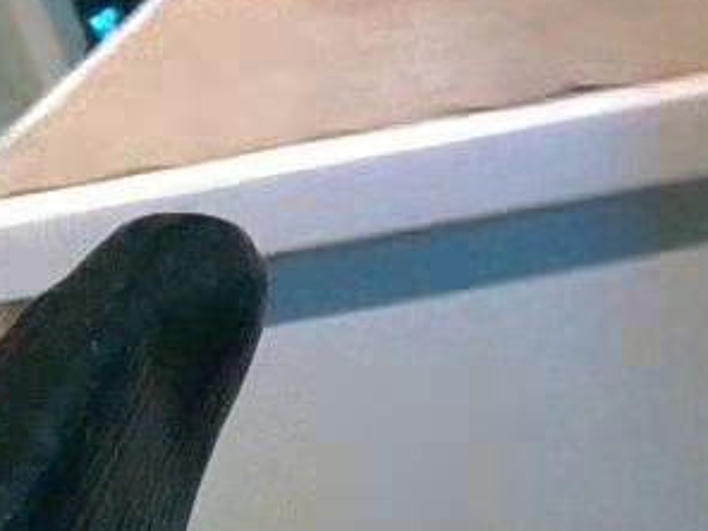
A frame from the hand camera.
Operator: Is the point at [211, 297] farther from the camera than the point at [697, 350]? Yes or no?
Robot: No
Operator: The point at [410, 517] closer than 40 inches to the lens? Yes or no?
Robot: Yes
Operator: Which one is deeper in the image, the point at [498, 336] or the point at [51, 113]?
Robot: The point at [51, 113]
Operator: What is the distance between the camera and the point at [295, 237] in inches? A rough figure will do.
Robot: Around 15 inches
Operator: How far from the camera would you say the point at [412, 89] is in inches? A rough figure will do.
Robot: Around 16 inches
